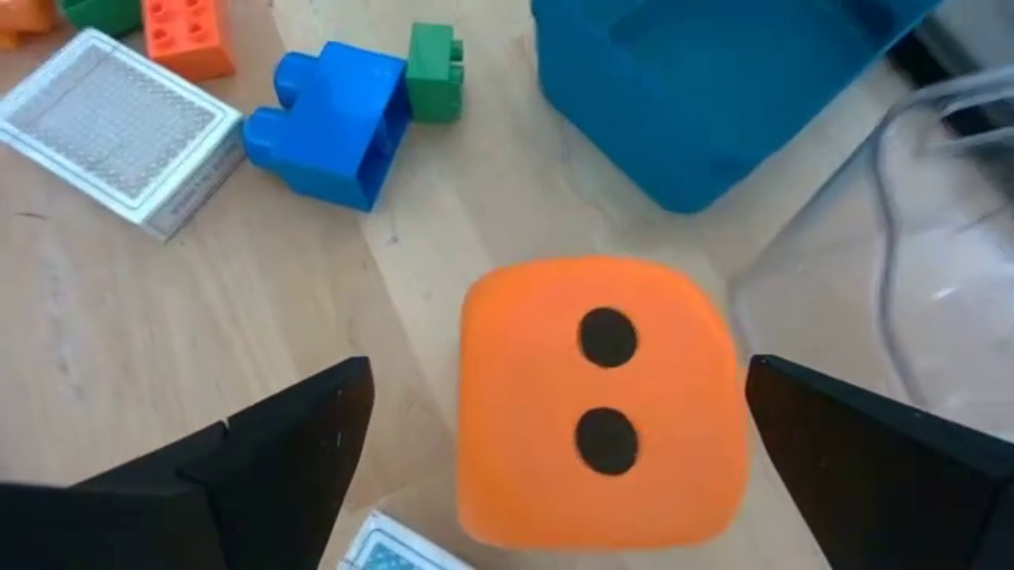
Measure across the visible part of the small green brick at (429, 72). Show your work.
Physical size: about 2.6 cm
Edge pixels: (406, 71), (463, 74)
Apparent size = sqrt((463 - 406)^2 + (74 - 71)^2) = 57 px
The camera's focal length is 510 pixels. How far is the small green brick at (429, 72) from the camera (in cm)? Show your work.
Depth = focal length * physical size / apparent size = 510 * 2.6 / 57 = 23.3 cm
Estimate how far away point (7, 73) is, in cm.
25.0
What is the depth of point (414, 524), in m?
0.196
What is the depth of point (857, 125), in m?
0.270
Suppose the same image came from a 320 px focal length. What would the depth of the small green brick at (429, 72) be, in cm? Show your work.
Depth = focal length * physical size / apparent size = 320 * 2.6 / 57 = 14.6 cm
